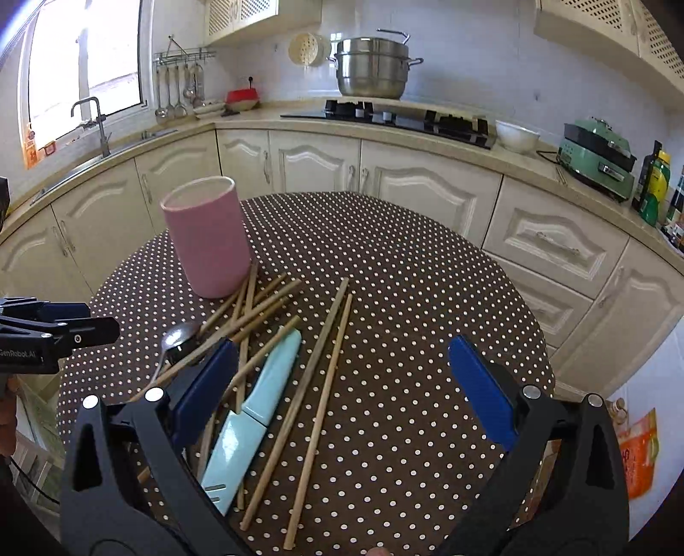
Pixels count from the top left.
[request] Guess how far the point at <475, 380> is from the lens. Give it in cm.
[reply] approximately 8.5 cm
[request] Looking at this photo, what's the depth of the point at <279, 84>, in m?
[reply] approximately 1.314 m
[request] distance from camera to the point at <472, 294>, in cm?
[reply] approximately 26.9 cm
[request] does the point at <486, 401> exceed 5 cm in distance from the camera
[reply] yes
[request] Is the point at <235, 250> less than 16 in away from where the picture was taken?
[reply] yes
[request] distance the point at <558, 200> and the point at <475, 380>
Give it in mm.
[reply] approximately 605 mm
